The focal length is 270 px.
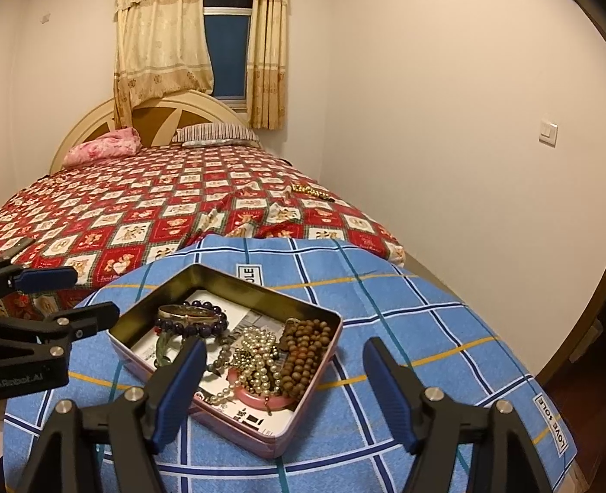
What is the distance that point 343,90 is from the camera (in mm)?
1933

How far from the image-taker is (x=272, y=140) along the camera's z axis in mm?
2265

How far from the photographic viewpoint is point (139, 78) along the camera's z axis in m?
1.483

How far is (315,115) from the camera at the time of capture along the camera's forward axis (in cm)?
227.0

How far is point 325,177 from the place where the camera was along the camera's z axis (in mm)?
2438

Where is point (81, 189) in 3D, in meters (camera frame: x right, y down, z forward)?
(-0.903, -0.266, 0.794)

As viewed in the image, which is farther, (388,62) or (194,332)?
(388,62)

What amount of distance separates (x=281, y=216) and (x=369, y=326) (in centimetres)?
32.9

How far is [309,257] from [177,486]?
1.142 ft

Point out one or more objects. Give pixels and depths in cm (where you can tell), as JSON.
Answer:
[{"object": "pink bangle", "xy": [277, 402]}, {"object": "blue checked cloth", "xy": [420, 323], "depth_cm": 30.1}, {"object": "pearl necklace", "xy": [257, 353]}, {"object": "open pink tin", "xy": [270, 444], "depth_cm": 14.0}, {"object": "red patterned quilt", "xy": [152, 210], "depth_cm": 55.4}, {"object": "bead string", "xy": [312, 190]}]

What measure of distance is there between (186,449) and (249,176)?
0.887 metres

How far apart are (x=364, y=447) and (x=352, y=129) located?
6.879 ft

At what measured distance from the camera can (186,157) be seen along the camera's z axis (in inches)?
52.89

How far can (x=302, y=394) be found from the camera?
0.607ft

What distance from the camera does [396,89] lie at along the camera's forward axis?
139.7 centimetres

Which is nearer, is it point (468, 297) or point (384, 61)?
point (468, 297)

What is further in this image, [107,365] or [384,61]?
[384,61]

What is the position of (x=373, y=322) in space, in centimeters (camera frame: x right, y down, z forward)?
(8.7, 9.0, 30.7)
